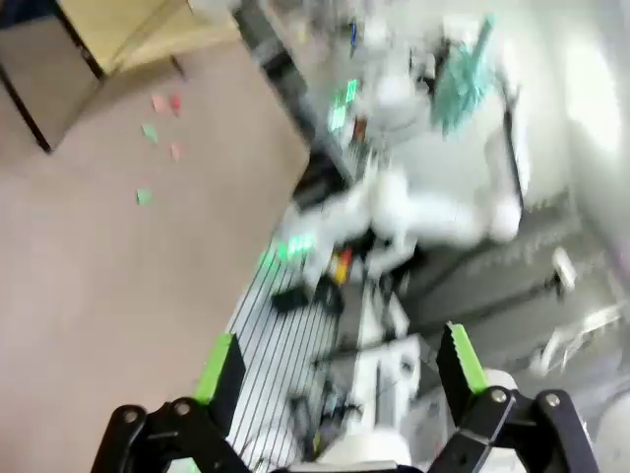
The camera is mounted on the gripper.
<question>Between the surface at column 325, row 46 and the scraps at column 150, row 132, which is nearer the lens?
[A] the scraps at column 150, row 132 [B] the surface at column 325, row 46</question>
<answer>[A] the scraps at column 150, row 132</answer>
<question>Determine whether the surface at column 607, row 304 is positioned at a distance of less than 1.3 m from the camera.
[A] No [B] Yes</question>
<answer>[A] No</answer>
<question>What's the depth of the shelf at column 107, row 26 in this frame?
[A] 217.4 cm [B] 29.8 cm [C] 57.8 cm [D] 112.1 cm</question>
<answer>[B] 29.8 cm</answer>
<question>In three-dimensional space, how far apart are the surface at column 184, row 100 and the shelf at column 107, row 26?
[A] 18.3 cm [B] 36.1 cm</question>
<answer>[B] 36.1 cm</answer>
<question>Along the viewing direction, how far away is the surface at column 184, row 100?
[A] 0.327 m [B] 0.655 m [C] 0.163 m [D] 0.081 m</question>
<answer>[B] 0.655 m</answer>
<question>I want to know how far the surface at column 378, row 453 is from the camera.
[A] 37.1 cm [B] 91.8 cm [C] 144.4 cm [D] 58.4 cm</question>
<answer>[A] 37.1 cm</answer>
